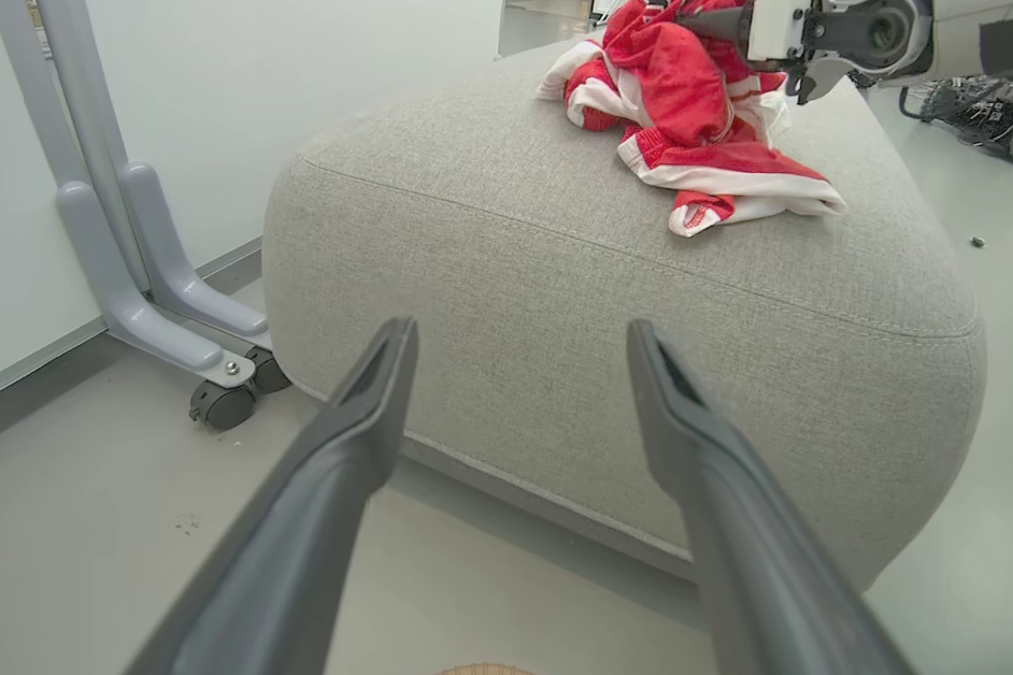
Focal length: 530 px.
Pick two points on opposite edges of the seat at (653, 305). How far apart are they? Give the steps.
Actual span ≈ 51.6 cm
Opposite edges: (264, 243), (986, 359)
Span in pixels = √((986 - 264)² + (359 - 243)²) = 731 px
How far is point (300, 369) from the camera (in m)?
0.483
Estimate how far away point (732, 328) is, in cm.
31.5
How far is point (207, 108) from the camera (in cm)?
64.4
